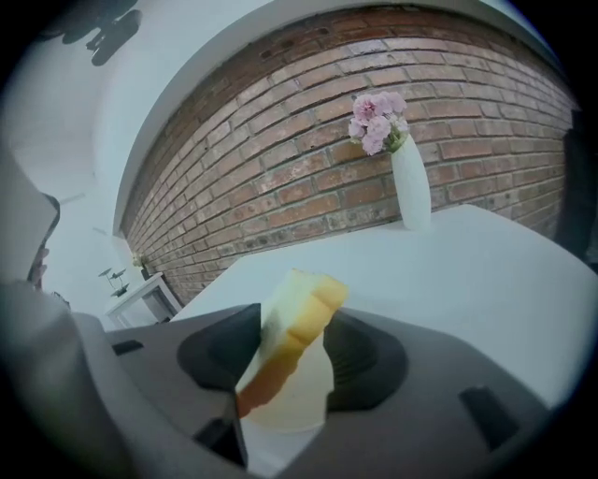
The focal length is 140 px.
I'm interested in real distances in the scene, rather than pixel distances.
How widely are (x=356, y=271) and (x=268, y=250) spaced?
0.325 metres

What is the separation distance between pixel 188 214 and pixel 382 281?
74.0 centimetres

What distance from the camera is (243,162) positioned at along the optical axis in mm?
396

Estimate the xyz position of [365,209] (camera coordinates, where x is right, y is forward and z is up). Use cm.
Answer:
(18.8, 35.5, 7.8)

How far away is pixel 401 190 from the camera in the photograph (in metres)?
0.253

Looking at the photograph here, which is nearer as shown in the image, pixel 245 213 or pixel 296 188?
pixel 296 188

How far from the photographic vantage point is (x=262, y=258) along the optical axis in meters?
0.449

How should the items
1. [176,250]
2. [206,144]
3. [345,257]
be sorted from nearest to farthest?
[345,257] < [206,144] < [176,250]

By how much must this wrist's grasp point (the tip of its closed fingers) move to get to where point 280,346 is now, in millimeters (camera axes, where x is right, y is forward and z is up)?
(-3, -26, -19)

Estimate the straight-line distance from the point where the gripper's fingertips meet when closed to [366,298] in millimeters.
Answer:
138

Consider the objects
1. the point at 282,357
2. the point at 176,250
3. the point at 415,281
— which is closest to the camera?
the point at 282,357

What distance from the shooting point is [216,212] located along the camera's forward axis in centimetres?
49.9

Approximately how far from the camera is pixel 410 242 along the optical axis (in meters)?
0.241

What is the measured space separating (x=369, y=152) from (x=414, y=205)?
144mm

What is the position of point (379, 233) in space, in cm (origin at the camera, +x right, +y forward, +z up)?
(20.9, 32.2, 1.2)

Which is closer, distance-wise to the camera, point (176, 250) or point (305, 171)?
point (305, 171)

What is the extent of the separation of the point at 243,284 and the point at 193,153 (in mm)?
523

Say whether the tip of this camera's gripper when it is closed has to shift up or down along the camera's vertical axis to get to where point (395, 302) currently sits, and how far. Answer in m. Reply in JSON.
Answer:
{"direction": "down", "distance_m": 0.033}

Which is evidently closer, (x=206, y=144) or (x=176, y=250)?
(x=206, y=144)

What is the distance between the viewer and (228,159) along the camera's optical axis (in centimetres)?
40.4

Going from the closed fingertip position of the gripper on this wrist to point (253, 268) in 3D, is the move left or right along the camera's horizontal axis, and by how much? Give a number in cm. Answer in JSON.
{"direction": "left", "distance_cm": 11.8}

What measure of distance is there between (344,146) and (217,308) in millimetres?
490

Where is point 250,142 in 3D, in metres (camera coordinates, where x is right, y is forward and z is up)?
(-0.135, 0.367, 0.286)

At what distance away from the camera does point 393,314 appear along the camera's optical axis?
0.143m

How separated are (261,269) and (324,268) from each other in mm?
182

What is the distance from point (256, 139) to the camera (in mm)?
360

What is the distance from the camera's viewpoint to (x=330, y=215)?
0.389m
